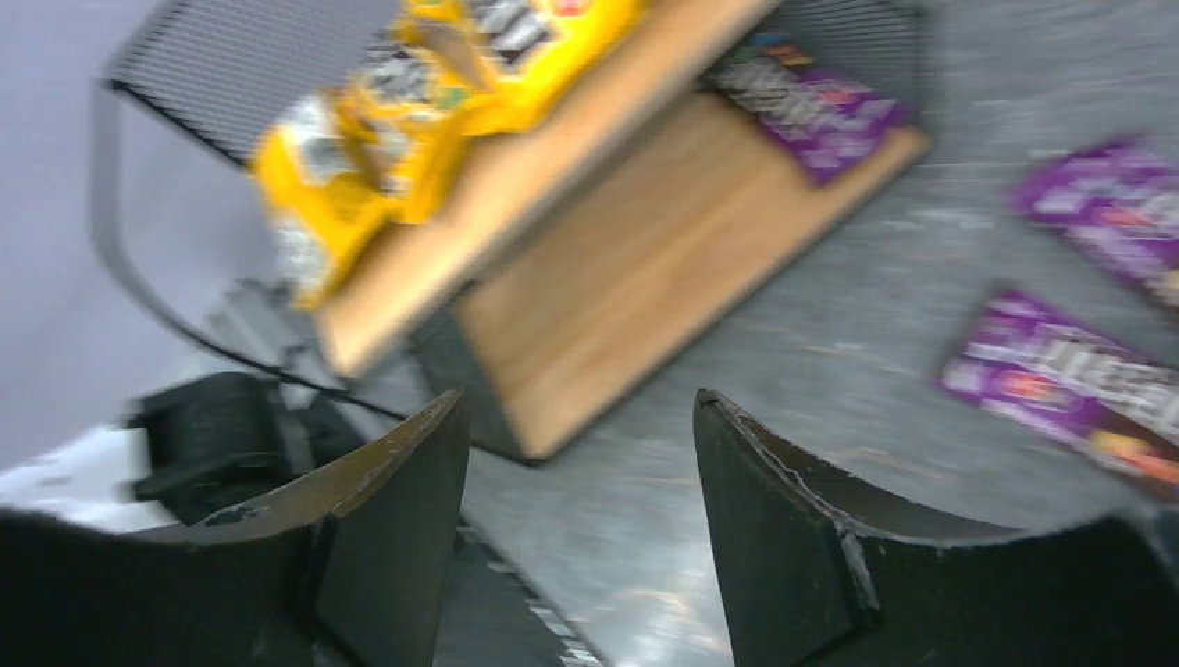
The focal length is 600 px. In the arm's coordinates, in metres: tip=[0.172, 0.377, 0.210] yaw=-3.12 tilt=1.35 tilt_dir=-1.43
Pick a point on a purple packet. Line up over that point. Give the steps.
Purple packet: pixel (1037, 368)
Where the gripper would land: (764, 512)
Offset right in the picture ≈ 0.129 m
Offset up in the picture ≈ 0.049 m
Picture right, in the arm's axes = (cos(yaw), sin(yaw)) = (cos(-3.12), sin(-3.12)) = (-1.000, -0.022)
Picture up, in the arm's axes = (-sin(yaw), cos(yaw)) = (0.022, -1.000)
Move = offset right · picture right + offset up · picture up = 0.129 · (-1.000, -0.022) + 0.049 · (0.022, -1.000) = (-0.128, -0.052) m
Target = tip + move = (0.172, 0.377) + (-0.128, -0.052) = (0.044, 0.325) m
Length of the move = √((-0.128)² + (-0.052)²) = 0.138 m
Lined up to begin with (within 0.02 m)? 0.138 ≥ 0.02, so no
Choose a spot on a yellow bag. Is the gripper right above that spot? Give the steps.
Yellow bag: pixel (542, 40)
Where the gripper would land: (764, 512)
Offset right in the picture ≈ -0.020 m
Offset up in the picture ≈ 0.145 m
Picture right, in the arm's axes = (cos(yaw), sin(yaw)) = (cos(-3.12), sin(-3.12)) = (-1.000, -0.022)
Picture up, in the arm's axes = (-sin(yaw), cos(yaw)) = (0.022, -1.000)
Move = offset right · picture right + offset up · picture up = -0.020 · (-1.000, -0.022) + 0.145 · (0.022, -1.000) = (0.023, -0.145) m
Target = tip + move = (0.172, 0.377) + (0.023, -0.145) = (0.195, 0.232) m
Length of the move = √(0.023² + (-0.145)²) = 0.147 m
Lined up (within 0.02 m)? 0.147 ≥ 0.02, so no
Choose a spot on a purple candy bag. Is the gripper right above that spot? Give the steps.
Purple candy bag: pixel (820, 111)
Where the gripper would land: (764, 512)
Offset right in the picture ≈ 0.066 m
Offset up in the picture ≈ 0.205 m
Picture right, in the arm's axes = (cos(yaw), sin(yaw)) = (cos(-3.12), sin(-3.12)) = (-1.000, -0.022)
Picture up, in the arm's axes = (-sin(yaw), cos(yaw)) = (0.022, -1.000)
Move = offset right · picture right + offset up · picture up = 0.066 · (-1.000, -0.022) + 0.205 · (0.022, -1.000) = (-0.061, -0.206) m
Target = tip + move = (0.172, 0.377) + (-0.061, -0.206) = (0.111, 0.171) m
Length of the move = √((-0.061)² + (-0.206)²) = 0.215 m
Lined up (within 0.02 m)? 0.215 ≥ 0.02, so no
